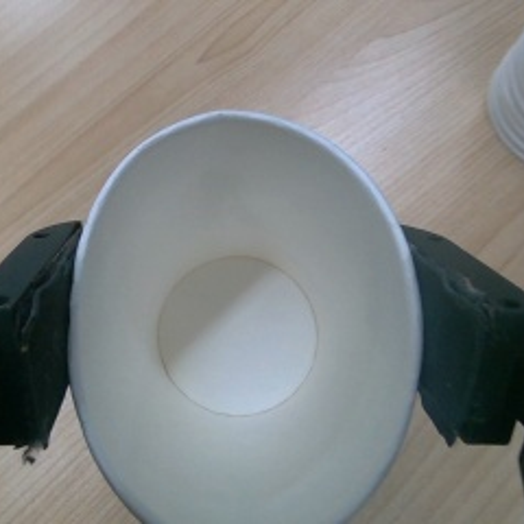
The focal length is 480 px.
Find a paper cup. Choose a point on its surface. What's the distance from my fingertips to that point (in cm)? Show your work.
Where the fingertips would meet: pixel (245, 270), depth ≈ 11.2 cm
Paper cup: pixel (243, 328), depth ≈ 13.4 cm
Forward = object depth - fingertip depth = 13.4 - 11.2 = 2.2 cm
Right of the fingertips ≈ 0.2 cm
Down from the fingertips ≈ 1.7 cm
Distance = sqrt(forward^2 + right^2 + down^2) = sqrt(2.2^2 + 0.2^2 + 1.7^2) = 2.8 cm
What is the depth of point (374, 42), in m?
0.231
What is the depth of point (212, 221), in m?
0.125
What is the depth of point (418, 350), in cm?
8.7
